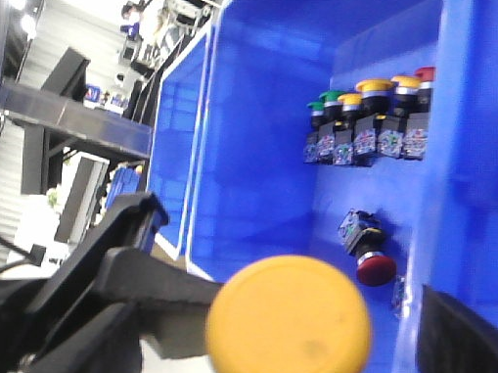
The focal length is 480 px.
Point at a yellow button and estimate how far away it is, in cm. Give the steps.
Location: (290, 334)
Edge pixels: (213, 366), (364, 306)
Size in pixels = sqrt((364 - 213)^2 + (366 - 306)^2) = 162 px
Real size ≈ 3.9 cm
Distance from the camera = focal length * real size / size in pixels = 480 * 3.9 / 162 = 11.6 cm
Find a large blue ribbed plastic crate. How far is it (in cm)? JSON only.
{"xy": [481, 217], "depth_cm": 20.1}
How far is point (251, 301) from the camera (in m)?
0.120
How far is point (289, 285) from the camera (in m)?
0.122
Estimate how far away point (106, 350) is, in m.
0.095
